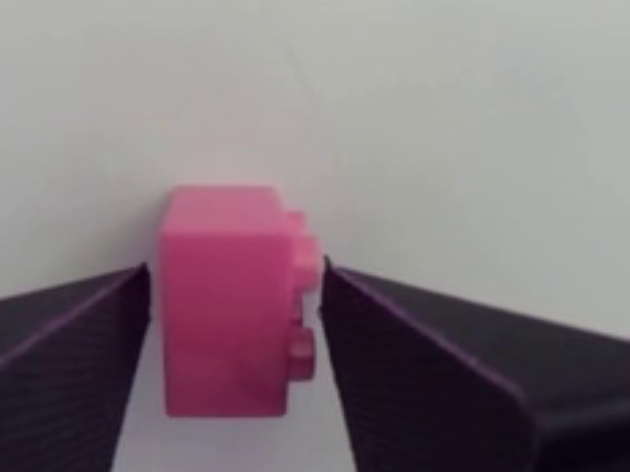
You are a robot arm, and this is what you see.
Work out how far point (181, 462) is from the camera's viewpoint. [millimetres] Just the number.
134
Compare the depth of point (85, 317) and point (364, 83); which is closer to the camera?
point (85, 317)
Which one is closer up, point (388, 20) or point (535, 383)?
point (535, 383)
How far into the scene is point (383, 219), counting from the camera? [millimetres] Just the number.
124
